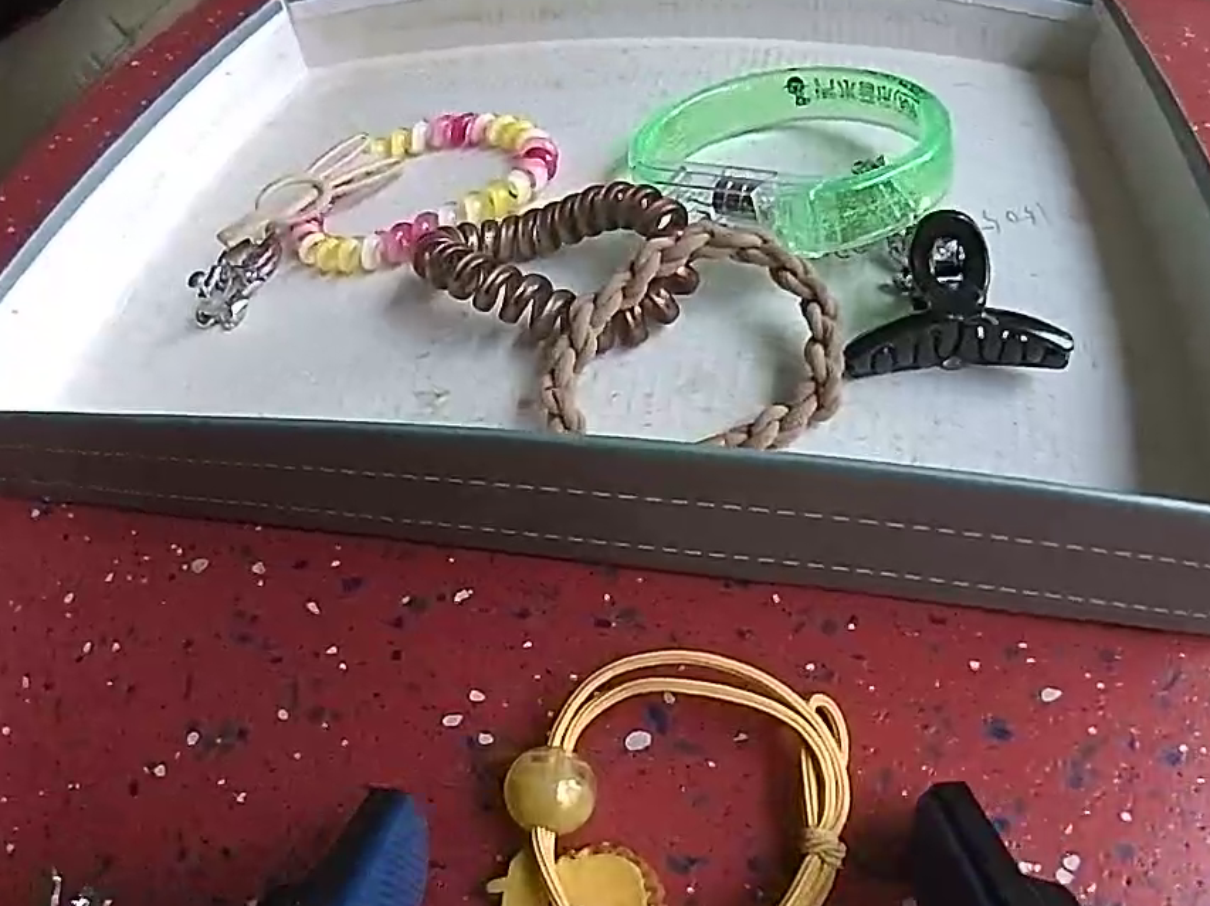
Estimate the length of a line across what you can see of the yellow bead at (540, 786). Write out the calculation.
True size ≈ 1.3 cm
Edge pixels: (505, 779), (595, 799)
Size in the image = √((595 - 505)² + (799 - 779)²) = 92 px
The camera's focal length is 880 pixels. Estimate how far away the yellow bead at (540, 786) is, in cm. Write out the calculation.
Distance = focal length × true size / size in the image = 880 × 1.3 / 92 = 12.4 cm
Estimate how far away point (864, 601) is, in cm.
14.3
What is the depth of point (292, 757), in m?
0.138
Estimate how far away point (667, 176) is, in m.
0.171
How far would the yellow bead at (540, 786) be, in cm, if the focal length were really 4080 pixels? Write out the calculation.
Distance = focal length × true size / size in the image = 4080 × 1.3 / 92 = 57.7 cm
